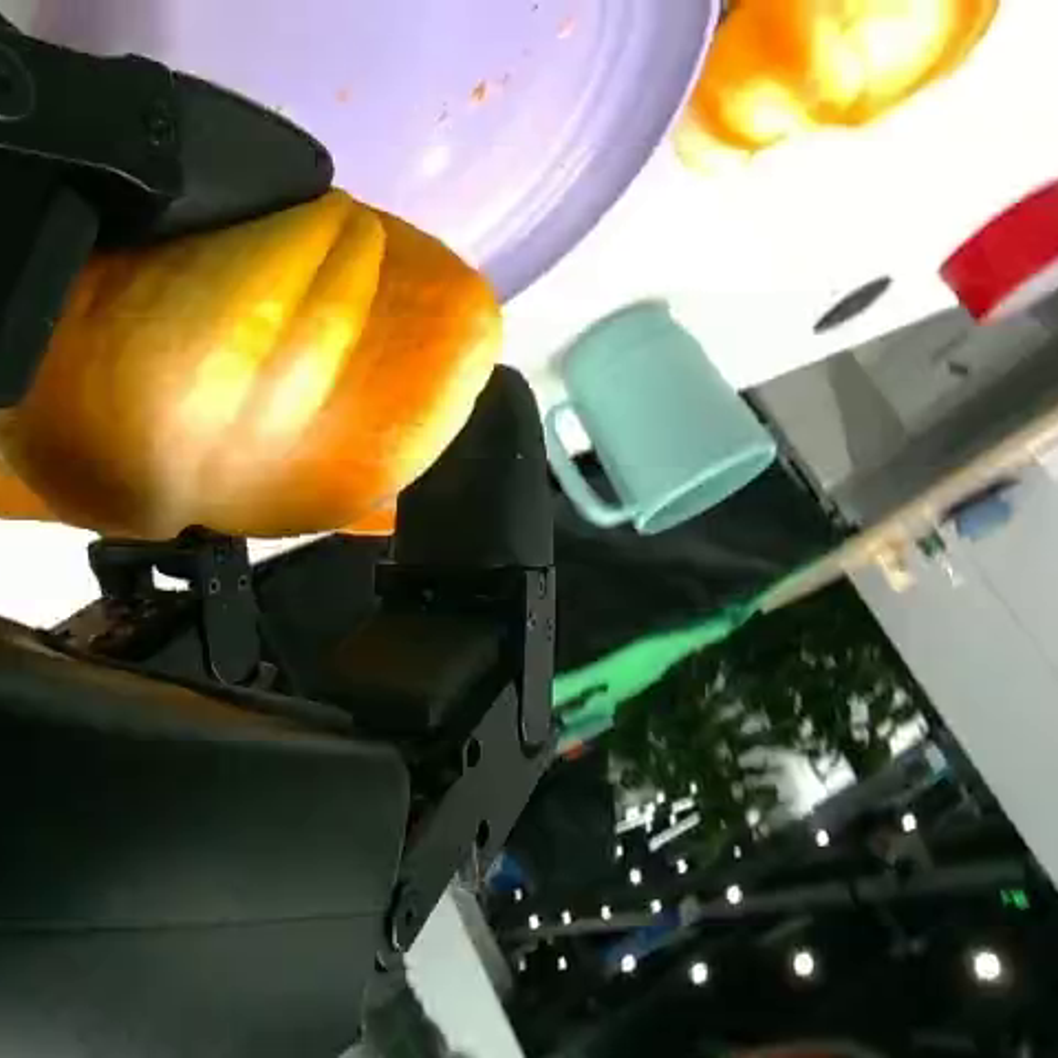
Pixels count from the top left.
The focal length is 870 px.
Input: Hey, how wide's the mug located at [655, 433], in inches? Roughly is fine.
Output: My estimate is 4 inches.
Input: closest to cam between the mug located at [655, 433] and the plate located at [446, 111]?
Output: That's the plate.
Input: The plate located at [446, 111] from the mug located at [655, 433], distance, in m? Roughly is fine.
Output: Roughly 0.20 metres in a straight line.
